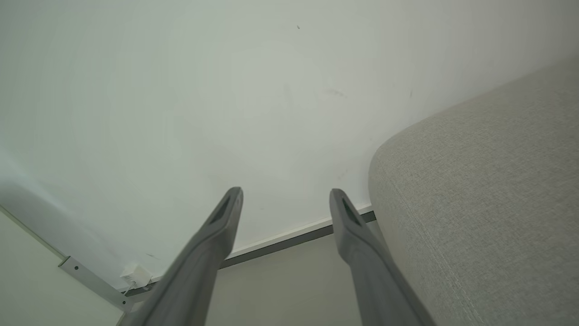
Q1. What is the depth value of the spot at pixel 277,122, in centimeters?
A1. Looking through the camera, the spot at pixel 277,122 is about 58.3 centimeters away.

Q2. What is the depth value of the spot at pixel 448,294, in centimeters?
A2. Looking through the camera, the spot at pixel 448,294 is about 21.2 centimeters away.

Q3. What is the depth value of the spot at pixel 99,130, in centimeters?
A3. Looking through the camera, the spot at pixel 99,130 is about 62.2 centimeters away.

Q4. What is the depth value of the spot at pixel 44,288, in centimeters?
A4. Looking through the camera, the spot at pixel 44,288 is about 66.3 centimeters away.

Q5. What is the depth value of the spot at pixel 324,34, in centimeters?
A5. Looking through the camera, the spot at pixel 324,34 is about 47.4 centimeters away.

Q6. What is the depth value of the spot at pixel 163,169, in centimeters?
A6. Looking through the camera, the spot at pixel 163,169 is about 67.9 centimeters away.

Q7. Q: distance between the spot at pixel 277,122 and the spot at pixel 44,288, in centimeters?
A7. The estimated distance from the spot at pixel 44,288 to the spot at pixel 277,122 is 91.2 centimeters.

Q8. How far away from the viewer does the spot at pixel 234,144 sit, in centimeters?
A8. In camera coordinates, the spot at pixel 234,144 has a depth of 62.2 centimeters.

